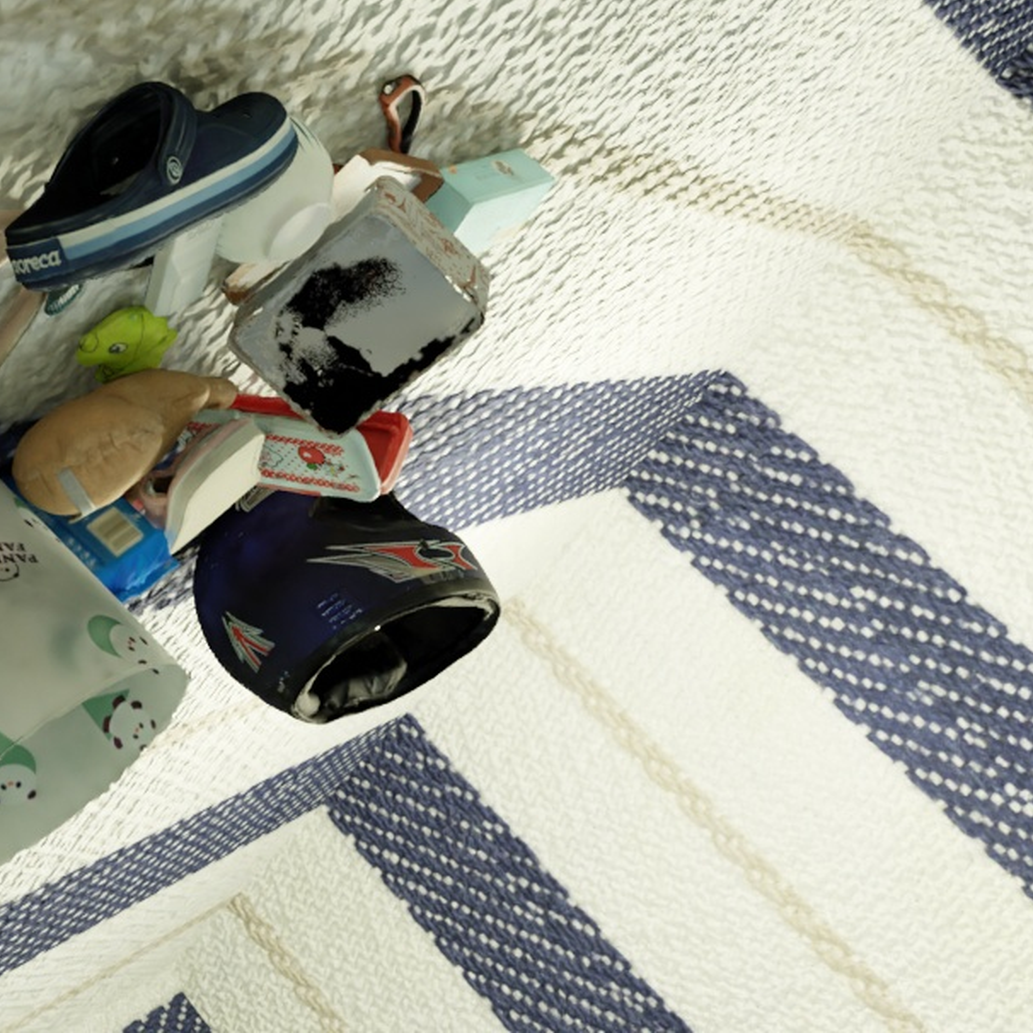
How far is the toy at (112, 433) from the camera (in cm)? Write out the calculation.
Opposite edges: (24, 499), (228, 379)
Physical size across the line of sight ≈ 18.0 cm
Apparent size = sqrt((228 - 24)^2 + (499 - 379)^2) = 237 px
Focal length ≈ 1560 px
Distance = focal length * physical size / apparent size = 1560 * 18.0 / 237 = 118.5 cm
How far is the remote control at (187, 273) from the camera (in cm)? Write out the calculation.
Opposite edges: (200, 222), (169, 319)
Physical size across the line of sight ≈ 7.2 cm
Apparent size = sqrt((200 - 169)^2 + (319 - 222)^2) = 102 px
Distance = focal length * physical size / apparent size = 1560 * 7.2 / 102 = 110.1 cm
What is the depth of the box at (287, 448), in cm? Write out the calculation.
Opposite edges: (190, 430), (406, 458)
Physical size across the line of sight ≈ 18.7 cm
Apparent size = sqrt((406 - 190)^2 + (458 - 430)^2) = 218 px
Distance = focal length * physical size / apparent size = 1560 * 18.7 / 218 = 133.8 cm
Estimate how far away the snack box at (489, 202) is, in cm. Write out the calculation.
Opposite edges: (530, 156), (454, 236)
Physical size across the line of sight ≈ 10.0 cm
Apparent size = sqrt((530 - 454)^2 + (236 - 156)^2) = 110 px
Distance = focal length * physical size / apparent size = 1560 * 10.0 / 110 = 141.8 cm
